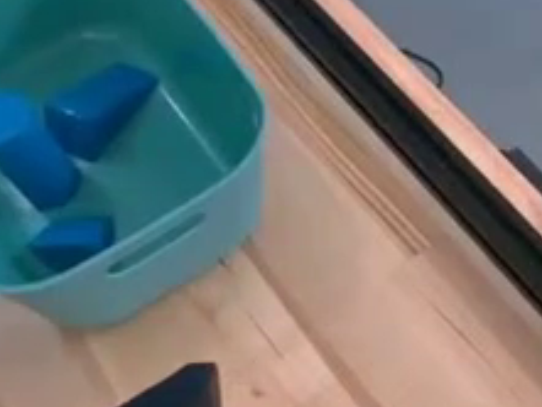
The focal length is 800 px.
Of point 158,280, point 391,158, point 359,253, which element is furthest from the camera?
point 391,158

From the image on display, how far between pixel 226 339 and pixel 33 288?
10.1 cm

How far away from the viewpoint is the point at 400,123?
424 millimetres

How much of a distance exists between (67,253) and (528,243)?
223 millimetres

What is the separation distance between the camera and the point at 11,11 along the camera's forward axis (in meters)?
0.465

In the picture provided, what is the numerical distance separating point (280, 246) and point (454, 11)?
134.2 centimetres

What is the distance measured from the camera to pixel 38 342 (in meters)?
0.397

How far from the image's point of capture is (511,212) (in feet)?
1.256

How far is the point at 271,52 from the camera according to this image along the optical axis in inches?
18.67

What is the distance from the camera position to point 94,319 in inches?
14.79

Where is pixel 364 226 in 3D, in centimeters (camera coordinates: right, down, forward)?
(4.9, 1.2, 40.6)

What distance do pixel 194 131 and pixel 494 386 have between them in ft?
0.687

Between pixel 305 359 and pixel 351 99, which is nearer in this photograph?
pixel 305 359

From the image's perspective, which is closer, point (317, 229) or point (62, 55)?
point (317, 229)

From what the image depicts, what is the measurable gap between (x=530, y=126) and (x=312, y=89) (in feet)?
3.633

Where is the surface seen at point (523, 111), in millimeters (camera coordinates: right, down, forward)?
(480, -174, 1478)

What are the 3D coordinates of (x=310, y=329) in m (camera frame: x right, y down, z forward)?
(0.020, 0.061, 0.381)

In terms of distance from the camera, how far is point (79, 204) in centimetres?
43.3

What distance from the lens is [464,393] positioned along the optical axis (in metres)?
0.354

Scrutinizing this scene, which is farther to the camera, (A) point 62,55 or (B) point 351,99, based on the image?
(A) point 62,55

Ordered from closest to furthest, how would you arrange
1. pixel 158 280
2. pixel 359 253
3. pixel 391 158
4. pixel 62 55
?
1. pixel 158 280
2. pixel 359 253
3. pixel 391 158
4. pixel 62 55

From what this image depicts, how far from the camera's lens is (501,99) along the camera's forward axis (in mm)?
1498

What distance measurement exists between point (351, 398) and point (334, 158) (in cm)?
13.3
